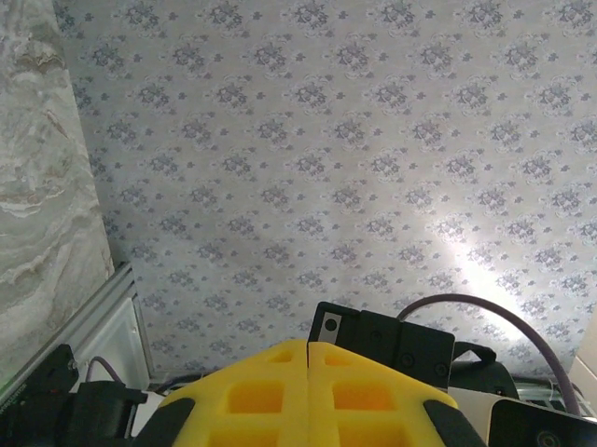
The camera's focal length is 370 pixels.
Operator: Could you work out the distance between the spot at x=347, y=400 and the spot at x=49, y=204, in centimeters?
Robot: About 56 centimeters.
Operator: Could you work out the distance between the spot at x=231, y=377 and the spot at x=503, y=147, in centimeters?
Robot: About 67 centimeters.
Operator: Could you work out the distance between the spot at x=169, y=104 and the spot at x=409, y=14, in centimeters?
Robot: About 40 centimeters.
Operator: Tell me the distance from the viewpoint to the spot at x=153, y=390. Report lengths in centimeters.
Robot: About 79 centimeters.
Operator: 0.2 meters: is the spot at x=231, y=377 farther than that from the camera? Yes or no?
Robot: No.
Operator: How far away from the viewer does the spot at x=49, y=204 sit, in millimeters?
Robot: About 497 millimeters.
